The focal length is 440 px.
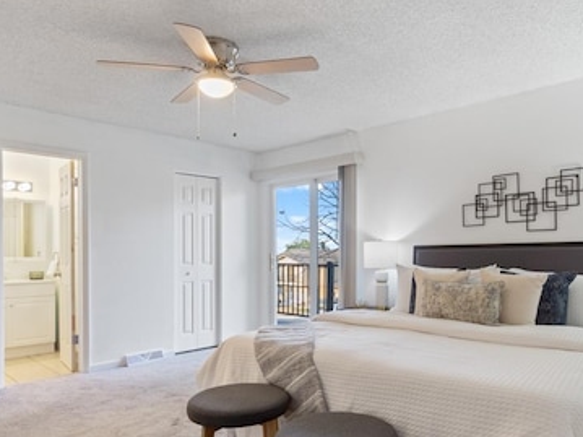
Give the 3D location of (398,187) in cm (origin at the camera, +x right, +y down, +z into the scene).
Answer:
(114, -31, 458)

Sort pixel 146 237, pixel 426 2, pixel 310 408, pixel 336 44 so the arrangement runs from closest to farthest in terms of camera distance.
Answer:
pixel 310 408, pixel 426 2, pixel 336 44, pixel 146 237

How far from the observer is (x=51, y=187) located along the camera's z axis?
20.5 feet

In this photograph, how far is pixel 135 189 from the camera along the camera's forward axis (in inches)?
201

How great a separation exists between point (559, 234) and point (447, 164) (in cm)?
123

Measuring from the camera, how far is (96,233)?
15.7 ft

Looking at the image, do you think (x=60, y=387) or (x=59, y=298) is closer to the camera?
(x=60, y=387)

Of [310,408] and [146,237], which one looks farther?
[146,237]

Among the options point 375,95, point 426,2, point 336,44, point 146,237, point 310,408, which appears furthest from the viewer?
point 146,237

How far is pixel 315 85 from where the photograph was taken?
3699mm

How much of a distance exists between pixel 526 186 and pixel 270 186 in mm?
3422

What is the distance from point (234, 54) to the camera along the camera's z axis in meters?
3.04

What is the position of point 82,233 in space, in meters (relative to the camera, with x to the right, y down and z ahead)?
(-2.06, 0.18, 4.76)

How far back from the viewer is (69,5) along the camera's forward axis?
2.70 meters

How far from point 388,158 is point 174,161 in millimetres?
2465

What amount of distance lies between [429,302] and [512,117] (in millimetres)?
1894

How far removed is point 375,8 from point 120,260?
144 inches

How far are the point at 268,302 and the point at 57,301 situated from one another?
259cm

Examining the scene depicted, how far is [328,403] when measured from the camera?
1969 millimetres

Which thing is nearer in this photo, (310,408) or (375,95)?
(310,408)

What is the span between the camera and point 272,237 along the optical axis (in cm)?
607

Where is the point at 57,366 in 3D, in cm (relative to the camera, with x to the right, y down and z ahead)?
(-249, 162, 500)

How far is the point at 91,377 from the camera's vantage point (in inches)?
173
